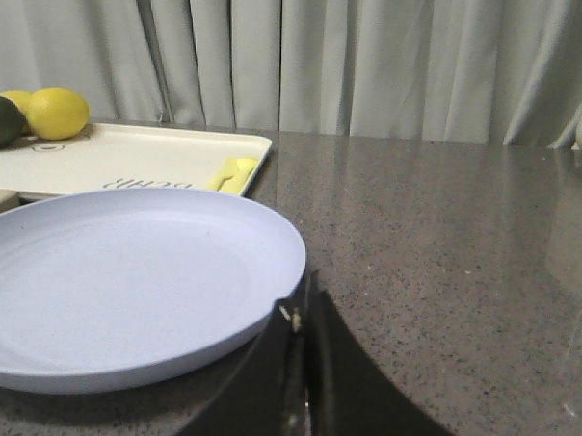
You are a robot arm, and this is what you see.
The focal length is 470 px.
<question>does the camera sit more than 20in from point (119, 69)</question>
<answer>yep</answer>
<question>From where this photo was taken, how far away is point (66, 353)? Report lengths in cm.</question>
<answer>approximately 25.6cm</answer>
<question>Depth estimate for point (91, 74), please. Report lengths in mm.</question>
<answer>approximately 752mm</answer>
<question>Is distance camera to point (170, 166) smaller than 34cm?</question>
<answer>nope</answer>
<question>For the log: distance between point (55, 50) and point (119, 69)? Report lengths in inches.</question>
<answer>approximately 3.9in</answer>
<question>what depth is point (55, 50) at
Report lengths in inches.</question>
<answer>approximately 29.3in</answer>
